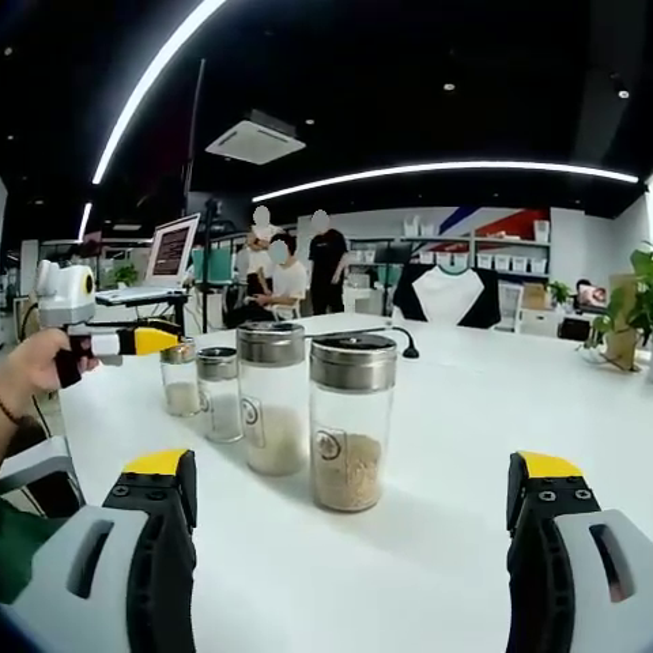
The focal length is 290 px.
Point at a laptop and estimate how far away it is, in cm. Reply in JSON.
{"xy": [174, 237], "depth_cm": 80.8}
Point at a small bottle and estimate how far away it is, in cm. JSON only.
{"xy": [216, 361], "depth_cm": 23.4}
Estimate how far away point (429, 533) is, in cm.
14.9
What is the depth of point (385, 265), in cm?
402.9
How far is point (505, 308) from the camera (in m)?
2.185
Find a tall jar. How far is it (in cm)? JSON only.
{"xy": [353, 367], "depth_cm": 15.4}
